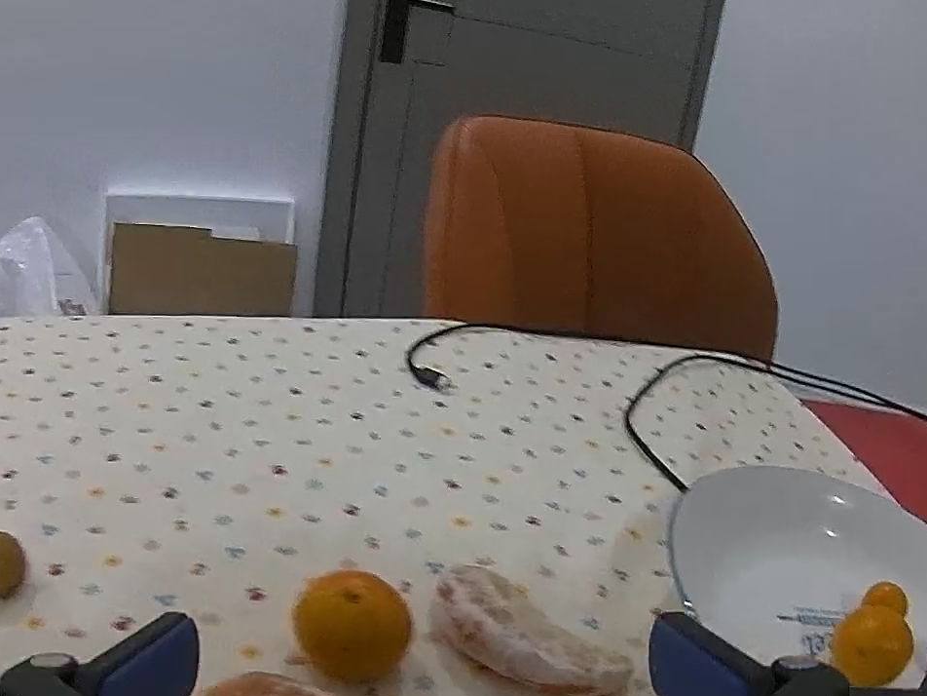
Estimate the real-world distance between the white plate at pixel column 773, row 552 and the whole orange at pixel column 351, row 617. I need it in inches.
9.0
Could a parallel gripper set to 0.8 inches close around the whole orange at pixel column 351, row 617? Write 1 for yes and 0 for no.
0
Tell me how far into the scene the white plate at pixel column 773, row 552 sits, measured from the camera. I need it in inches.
13.5
